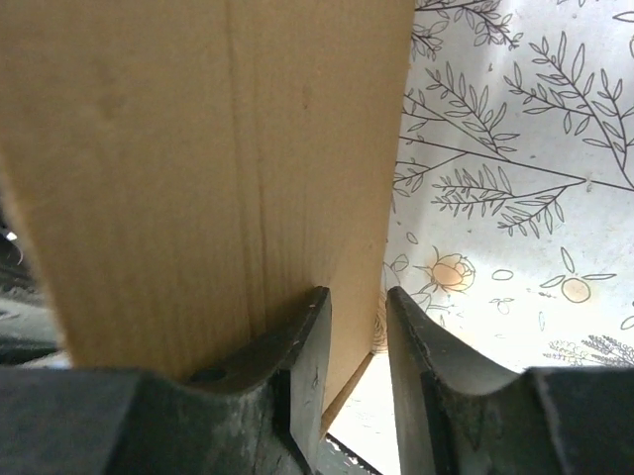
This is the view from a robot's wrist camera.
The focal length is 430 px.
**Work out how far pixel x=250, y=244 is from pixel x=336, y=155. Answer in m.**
Around 0.040m.

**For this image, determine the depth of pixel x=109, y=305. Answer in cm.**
Roughly 7.4cm from the viewpoint.

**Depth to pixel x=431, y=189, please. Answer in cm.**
16.3cm, roughly.

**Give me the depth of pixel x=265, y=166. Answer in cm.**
That's 9.8cm.

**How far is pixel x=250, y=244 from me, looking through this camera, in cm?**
I'd say 10.2cm.

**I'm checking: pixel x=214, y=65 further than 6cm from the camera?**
Yep.

